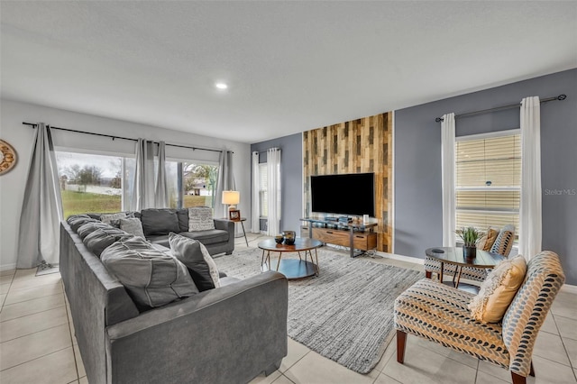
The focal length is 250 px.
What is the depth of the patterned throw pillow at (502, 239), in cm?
275.8
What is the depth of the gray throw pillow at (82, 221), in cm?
278.5
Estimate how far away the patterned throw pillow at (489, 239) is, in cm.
294.7
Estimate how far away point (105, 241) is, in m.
1.740
